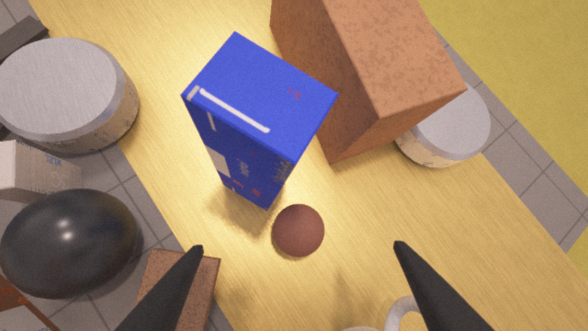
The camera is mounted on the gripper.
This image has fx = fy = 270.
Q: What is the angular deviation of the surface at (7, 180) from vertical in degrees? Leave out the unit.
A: 88
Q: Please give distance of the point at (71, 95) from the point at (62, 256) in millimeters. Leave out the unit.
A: 115
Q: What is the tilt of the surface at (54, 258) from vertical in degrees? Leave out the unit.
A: 67
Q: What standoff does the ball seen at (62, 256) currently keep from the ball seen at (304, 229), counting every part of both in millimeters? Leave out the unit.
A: 92
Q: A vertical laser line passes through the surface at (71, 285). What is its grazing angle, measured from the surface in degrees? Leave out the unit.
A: 36
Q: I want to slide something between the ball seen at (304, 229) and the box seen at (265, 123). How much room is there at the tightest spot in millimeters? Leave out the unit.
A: 8
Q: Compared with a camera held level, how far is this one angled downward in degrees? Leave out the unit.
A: 72
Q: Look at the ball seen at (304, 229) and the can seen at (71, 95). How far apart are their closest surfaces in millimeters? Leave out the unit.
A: 141
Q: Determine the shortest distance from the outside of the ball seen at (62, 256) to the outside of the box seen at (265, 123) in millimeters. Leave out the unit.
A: 63
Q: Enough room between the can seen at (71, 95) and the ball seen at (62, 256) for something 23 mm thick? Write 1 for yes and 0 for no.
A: 1
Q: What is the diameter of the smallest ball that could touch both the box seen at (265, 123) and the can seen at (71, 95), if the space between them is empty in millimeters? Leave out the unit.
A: 90
